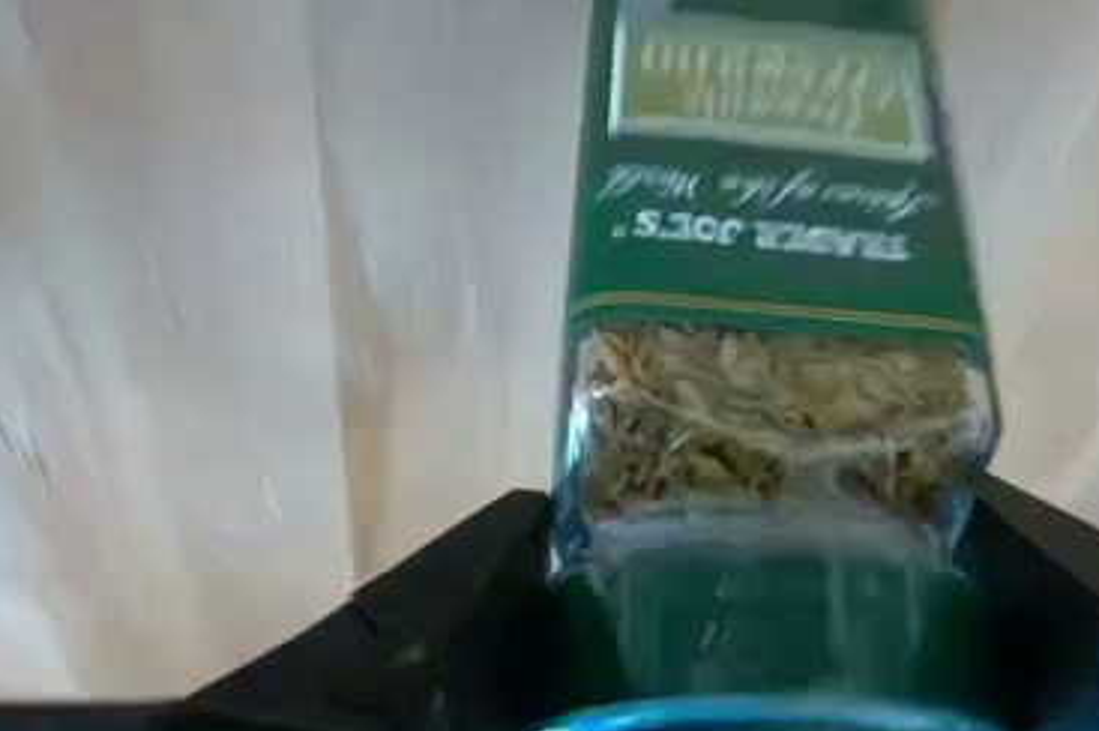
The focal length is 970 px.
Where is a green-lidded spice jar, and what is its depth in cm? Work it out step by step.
Location: (780, 417)
Edges: (567, 340), (985, 371)
Span in pixels = √((985 - 567)² + (371 - 340)²) = 419 px
True span ≈ 3.9 cm
Distance from the camera = focal length · true span / span in pixels = 970 · 3.9 / 419 = 9.0 cm
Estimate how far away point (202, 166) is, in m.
0.169
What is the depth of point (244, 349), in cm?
20.1
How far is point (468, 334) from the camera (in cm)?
19.9
